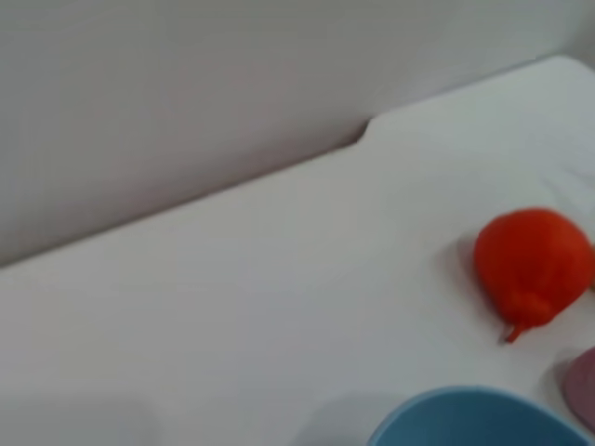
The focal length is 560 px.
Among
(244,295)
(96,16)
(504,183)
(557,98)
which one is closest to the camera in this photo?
(96,16)

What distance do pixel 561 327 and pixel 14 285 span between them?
0.365 m

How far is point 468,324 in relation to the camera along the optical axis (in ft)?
1.283

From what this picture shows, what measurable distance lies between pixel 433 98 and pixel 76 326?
1.374 ft

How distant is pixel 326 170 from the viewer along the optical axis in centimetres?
46.3

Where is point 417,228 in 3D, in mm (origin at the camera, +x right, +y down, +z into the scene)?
(99, 2, 444)

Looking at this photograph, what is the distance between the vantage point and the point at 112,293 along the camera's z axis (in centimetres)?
33.5

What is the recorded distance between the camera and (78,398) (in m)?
0.289

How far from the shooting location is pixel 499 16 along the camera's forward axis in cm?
54.3

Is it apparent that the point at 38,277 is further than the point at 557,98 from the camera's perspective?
No

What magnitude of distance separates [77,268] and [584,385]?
0.322 meters

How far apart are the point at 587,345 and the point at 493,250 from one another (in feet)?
0.321

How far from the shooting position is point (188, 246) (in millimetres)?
373

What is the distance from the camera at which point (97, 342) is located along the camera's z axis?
1.023 feet

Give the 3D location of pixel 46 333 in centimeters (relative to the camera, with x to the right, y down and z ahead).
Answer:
(-13.2, 5.8, 30.8)

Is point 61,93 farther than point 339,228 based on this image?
No

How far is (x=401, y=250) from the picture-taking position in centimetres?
42.2

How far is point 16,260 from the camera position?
1.193 feet

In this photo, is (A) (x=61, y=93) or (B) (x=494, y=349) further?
(B) (x=494, y=349)

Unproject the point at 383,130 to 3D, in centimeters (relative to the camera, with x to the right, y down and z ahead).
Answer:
(8.5, -8.7, 52.1)

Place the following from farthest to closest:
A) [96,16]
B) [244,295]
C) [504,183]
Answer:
[504,183] > [244,295] > [96,16]

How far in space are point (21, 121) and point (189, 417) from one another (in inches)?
6.94

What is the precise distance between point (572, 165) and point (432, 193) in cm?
18.4
